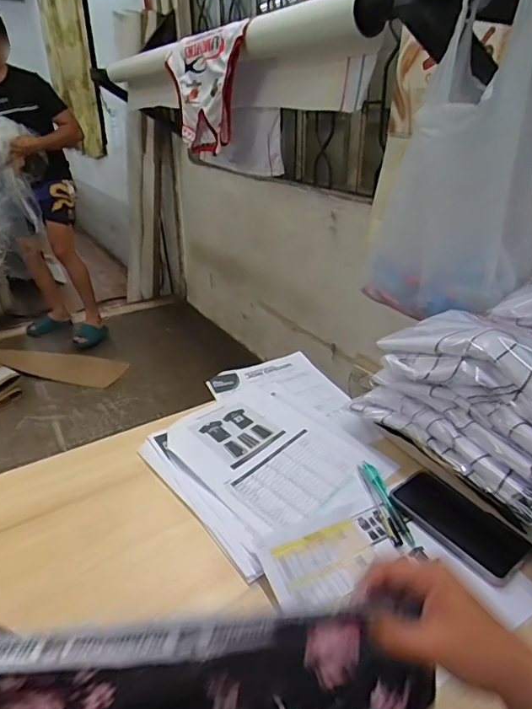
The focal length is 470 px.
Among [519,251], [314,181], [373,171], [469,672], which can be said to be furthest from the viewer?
[314,181]

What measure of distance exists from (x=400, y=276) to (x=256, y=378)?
0.327 meters

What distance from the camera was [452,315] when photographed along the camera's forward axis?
0.744 meters

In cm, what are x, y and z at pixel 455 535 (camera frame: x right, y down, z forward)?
(25.6, 24.4, 64.2)

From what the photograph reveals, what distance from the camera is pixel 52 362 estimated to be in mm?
2263

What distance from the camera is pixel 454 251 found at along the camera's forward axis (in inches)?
31.00

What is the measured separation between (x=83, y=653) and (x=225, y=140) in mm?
1316

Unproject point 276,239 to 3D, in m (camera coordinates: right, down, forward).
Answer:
(0.044, -0.489, 1.990)

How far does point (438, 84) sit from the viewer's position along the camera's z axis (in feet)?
2.439

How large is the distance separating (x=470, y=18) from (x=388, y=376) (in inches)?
22.90

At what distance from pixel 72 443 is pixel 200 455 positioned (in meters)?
1.380

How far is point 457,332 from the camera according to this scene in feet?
2.007

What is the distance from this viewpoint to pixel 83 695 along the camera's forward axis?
347 millimetres

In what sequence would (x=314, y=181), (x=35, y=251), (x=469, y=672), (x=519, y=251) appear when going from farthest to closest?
(x=35, y=251), (x=314, y=181), (x=519, y=251), (x=469, y=672)

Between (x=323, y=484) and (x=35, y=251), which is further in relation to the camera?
(x=35, y=251)

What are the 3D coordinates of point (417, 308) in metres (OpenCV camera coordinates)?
(0.273, -0.083, 0.841)

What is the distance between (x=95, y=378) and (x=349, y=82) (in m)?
1.733

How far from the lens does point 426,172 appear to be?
0.755 m

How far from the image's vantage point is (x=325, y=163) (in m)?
1.788

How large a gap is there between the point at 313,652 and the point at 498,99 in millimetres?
759

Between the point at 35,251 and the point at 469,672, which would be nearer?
the point at 469,672

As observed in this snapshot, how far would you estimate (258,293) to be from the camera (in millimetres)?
2280

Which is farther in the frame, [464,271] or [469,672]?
[464,271]
